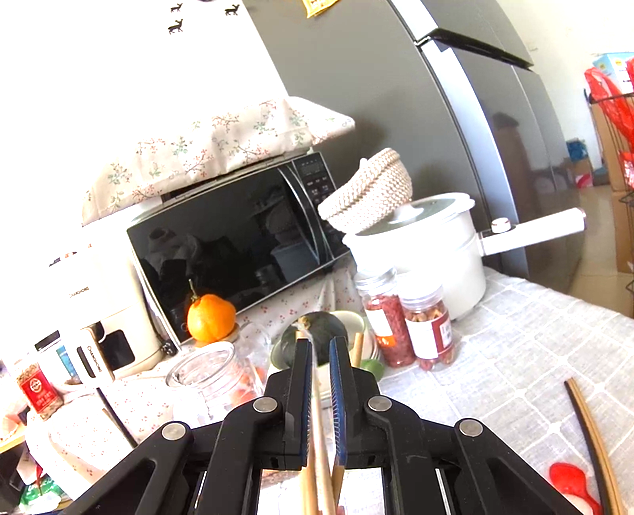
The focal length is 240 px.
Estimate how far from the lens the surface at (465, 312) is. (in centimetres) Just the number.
43.4
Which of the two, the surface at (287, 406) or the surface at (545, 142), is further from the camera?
surface at (545, 142)
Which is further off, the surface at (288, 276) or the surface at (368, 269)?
surface at (288, 276)
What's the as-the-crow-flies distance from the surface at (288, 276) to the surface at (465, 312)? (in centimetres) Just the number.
36.1
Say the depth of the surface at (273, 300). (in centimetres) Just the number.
63.5
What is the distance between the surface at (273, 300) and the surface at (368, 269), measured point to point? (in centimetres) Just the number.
29.2
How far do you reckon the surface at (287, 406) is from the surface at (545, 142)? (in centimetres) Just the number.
110.0
